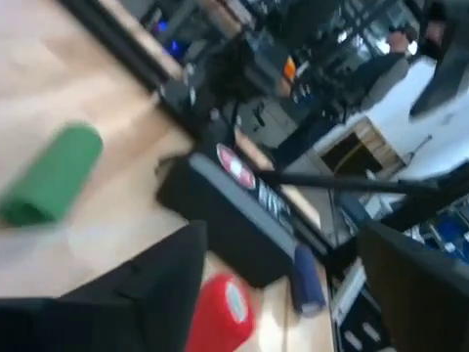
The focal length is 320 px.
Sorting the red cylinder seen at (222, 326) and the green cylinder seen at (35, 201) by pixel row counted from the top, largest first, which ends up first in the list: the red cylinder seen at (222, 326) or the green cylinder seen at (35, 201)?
The red cylinder
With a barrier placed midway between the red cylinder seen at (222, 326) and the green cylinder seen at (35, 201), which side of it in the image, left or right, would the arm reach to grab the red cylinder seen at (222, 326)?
Right
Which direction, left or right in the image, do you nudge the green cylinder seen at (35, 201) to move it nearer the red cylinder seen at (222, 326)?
Right
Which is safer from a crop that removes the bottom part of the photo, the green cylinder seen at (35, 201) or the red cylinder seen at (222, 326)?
The green cylinder
